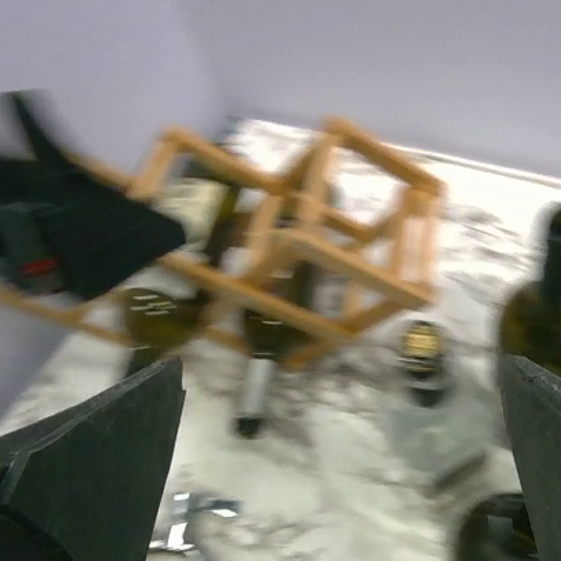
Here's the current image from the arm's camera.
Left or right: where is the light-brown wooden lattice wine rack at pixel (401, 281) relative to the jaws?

The light-brown wooden lattice wine rack at pixel (401, 281)? right.

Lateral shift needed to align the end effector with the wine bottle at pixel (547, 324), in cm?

Roughly 12.3 cm right for the wine bottle at pixel (547, 324).

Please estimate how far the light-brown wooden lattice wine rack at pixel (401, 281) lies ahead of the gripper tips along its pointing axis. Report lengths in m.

Around 0.202 m forward.

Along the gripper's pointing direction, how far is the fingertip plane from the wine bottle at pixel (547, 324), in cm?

I'd say 12.5 cm.

